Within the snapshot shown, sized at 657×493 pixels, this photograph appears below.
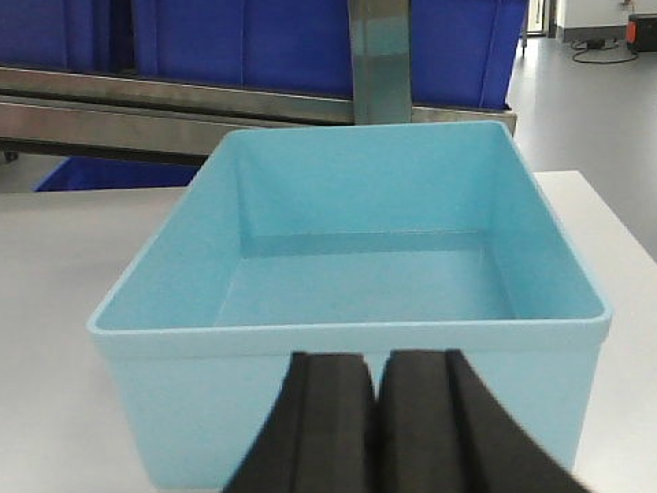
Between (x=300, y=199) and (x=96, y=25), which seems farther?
(x=96, y=25)

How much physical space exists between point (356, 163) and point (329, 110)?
0.212m

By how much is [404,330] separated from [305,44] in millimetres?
562

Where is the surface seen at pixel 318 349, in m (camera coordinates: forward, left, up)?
(0.311, 0.005, -0.047)

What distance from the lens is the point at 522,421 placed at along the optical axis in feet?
1.096

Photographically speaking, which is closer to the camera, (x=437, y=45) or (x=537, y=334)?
(x=537, y=334)

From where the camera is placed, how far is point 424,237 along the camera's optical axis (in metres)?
0.599

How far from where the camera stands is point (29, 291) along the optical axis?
0.569m

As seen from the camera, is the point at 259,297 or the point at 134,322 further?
the point at 259,297

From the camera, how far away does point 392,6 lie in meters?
0.699

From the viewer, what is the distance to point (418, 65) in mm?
805

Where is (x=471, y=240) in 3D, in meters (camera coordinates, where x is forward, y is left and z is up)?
(0.589, -0.126, 0.005)

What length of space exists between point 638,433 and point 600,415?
0.075ft

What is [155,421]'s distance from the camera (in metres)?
0.345

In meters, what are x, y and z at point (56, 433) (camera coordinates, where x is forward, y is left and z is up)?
(0.416, 0.159, -0.110)

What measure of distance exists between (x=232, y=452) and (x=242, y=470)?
0.929ft

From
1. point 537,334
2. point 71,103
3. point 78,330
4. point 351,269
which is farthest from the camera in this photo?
point 71,103

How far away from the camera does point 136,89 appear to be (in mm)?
783

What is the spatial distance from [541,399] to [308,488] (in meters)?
0.271

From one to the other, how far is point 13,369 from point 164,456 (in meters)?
0.176

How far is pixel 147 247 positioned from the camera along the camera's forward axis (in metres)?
0.396

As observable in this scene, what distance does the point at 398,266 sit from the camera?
560 mm

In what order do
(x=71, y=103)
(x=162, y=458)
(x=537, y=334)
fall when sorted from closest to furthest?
(x=537, y=334) → (x=162, y=458) → (x=71, y=103)
